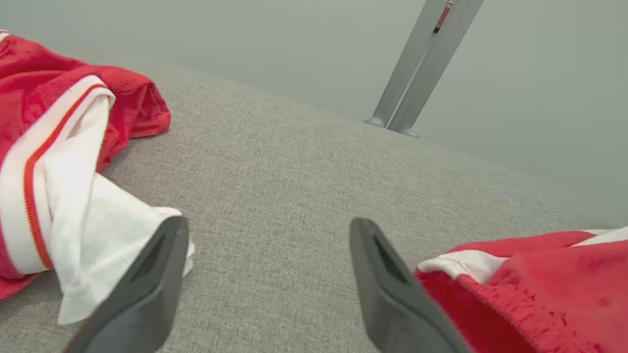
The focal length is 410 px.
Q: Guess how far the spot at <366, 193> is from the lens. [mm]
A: The z-distance from the camera to the spot at <366, 193> is 306 millimetres.
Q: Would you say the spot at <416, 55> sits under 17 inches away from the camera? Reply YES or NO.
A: NO
